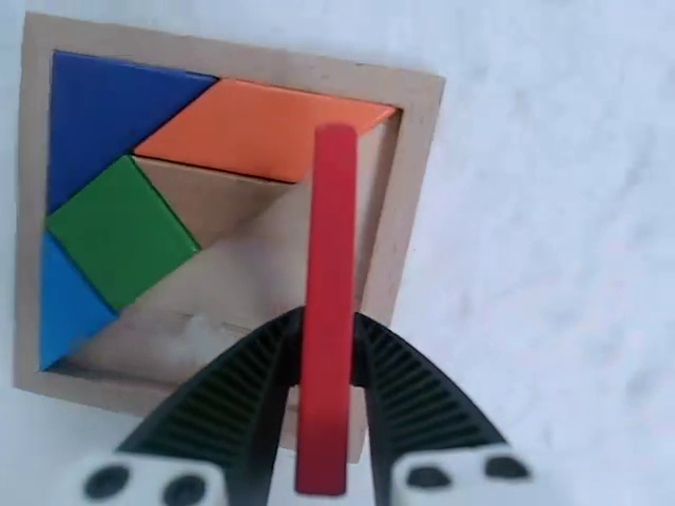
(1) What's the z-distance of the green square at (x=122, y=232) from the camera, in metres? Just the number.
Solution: 0.16
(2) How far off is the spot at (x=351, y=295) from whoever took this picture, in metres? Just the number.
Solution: 0.10
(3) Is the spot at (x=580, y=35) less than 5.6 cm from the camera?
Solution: no
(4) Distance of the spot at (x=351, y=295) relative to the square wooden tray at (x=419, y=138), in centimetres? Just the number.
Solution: 6
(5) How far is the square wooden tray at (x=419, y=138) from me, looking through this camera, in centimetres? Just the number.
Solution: 15
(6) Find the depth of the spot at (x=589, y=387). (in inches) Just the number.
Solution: 6
